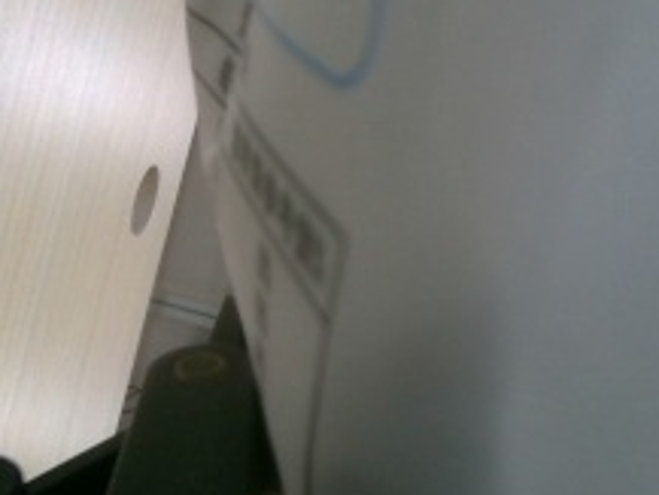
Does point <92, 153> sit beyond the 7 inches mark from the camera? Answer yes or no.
Yes.
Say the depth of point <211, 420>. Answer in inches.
About 3.0 inches.
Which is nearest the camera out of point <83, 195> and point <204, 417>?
Point <204, 417>.
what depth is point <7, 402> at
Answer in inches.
About 10.9 inches.
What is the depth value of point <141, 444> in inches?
About 2.8 inches.
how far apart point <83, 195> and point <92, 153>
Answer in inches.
About 0.8 inches.
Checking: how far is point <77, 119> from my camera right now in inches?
About 11.0 inches.
